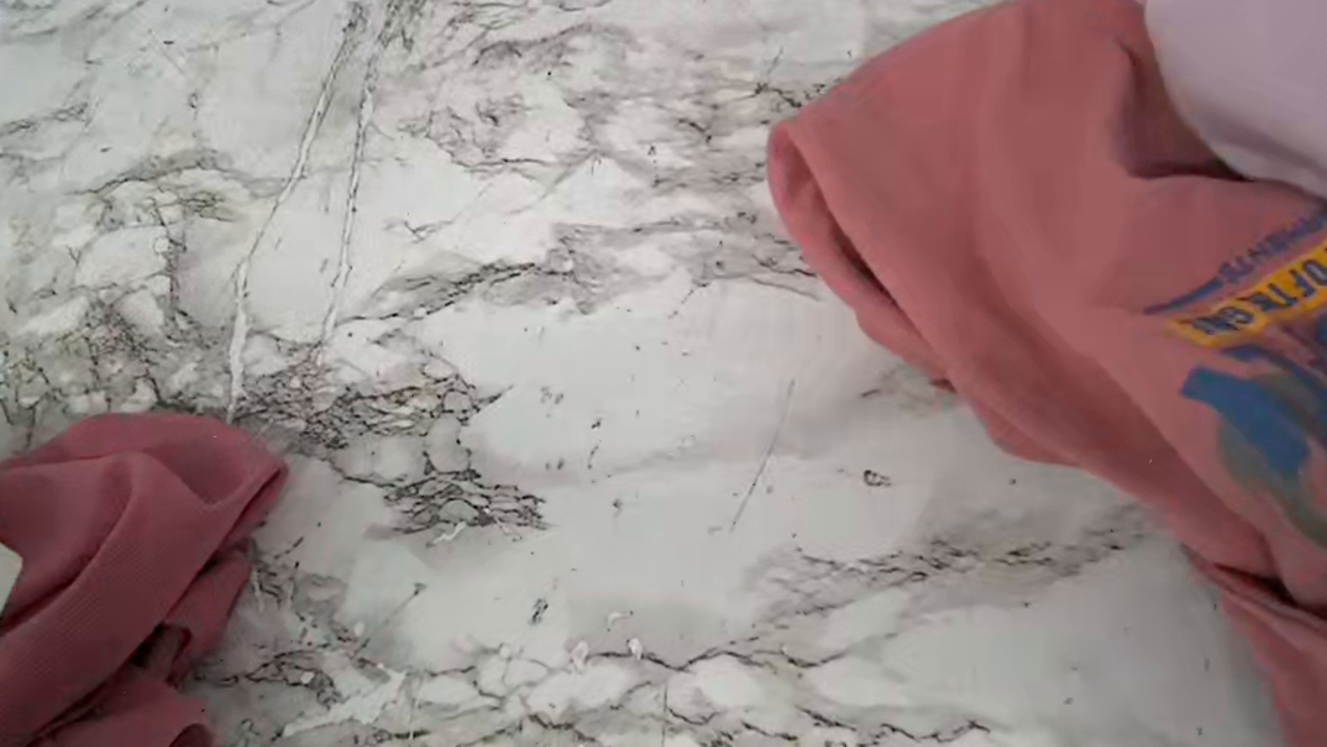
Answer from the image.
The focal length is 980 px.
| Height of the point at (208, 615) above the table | 1.5 cm. |
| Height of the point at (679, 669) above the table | 0.0 cm. |
